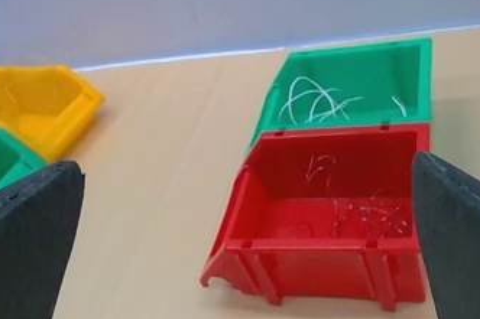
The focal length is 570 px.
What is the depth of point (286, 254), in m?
0.391
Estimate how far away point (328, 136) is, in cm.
45.5
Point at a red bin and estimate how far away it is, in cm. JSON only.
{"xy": [317, 220], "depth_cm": 49.3}
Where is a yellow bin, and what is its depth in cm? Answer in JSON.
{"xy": [45, 104], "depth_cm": 76.4}
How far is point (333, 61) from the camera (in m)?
0.542
